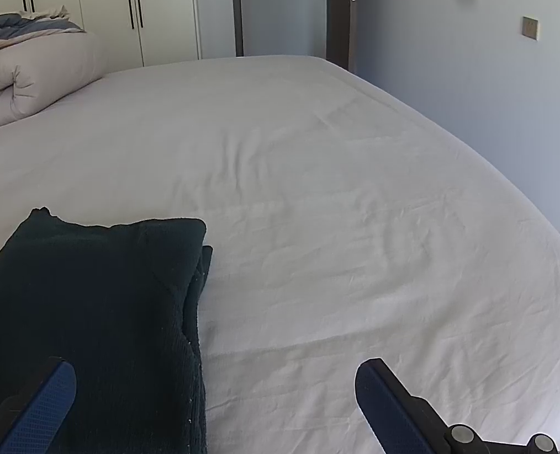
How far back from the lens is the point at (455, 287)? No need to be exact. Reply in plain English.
The point at (455, 287) sits 13 inches from the camera.
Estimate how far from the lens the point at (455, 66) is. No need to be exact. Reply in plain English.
The distance from the camera to the point at (455, 66) is 51 inches.
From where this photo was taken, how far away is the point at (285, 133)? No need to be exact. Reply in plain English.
The point at (285, 133) lies at roughly 24 inches from the camera.
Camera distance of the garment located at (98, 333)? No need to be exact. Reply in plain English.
The z-distance from the camera to the garment located at (98, 333) is 9 inches.
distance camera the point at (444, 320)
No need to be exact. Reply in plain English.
The scene depth at the point at (444, 320) is 11 inches.
